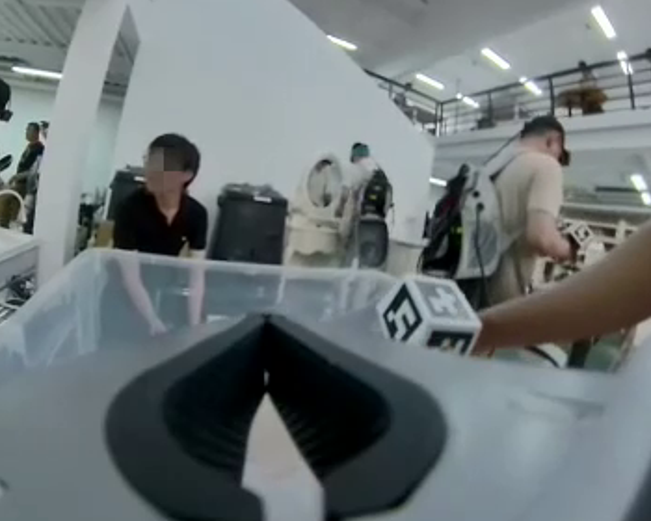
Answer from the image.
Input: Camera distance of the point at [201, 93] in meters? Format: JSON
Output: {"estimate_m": 2.23}
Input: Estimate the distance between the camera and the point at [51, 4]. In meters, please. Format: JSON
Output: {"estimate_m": 0.99}
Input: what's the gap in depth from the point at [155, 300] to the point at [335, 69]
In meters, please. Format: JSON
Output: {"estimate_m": 2.45}
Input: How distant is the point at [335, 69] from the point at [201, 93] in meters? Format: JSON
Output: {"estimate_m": 1.69}
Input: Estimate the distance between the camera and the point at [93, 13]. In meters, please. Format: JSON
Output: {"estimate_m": 0.98}
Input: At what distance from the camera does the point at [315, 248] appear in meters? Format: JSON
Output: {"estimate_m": 2.92}
